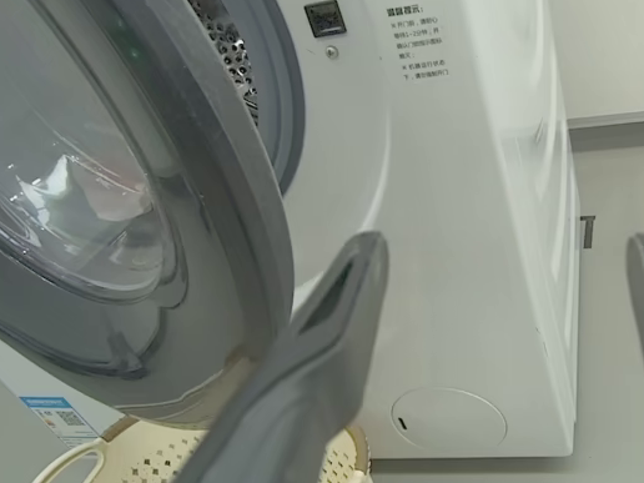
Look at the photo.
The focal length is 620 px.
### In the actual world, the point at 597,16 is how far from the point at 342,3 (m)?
Approximately 0.630 metres.

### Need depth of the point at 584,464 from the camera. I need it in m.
Depth: 0.549 metres.

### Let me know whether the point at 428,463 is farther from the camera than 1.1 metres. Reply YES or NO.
NO

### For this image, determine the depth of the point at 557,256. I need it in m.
Maybe 0.562 metres.

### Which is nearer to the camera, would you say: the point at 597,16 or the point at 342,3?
The point at 342,3 is nearer.

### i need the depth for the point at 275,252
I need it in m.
Maybe 0.311 metres.

